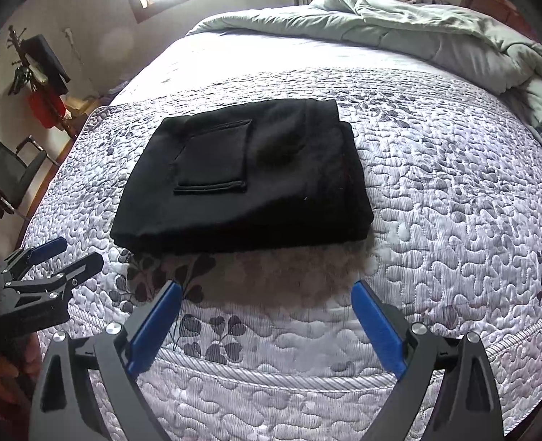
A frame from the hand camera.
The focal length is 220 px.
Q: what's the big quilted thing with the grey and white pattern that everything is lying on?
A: it's a quilted bedspread covering a bed.
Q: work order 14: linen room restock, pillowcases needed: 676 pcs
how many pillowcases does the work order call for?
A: the work order calls for 676 pillowcases.
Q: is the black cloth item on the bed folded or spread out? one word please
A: folded
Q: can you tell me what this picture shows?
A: robot grippers with blue-tipped fingers are reaching over a bed with a patterned quilted cover, where a folded black garment is lying.
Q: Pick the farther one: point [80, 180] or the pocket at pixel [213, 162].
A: It's point [80, 180].
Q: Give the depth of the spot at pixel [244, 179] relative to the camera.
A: 21.8cm or so.
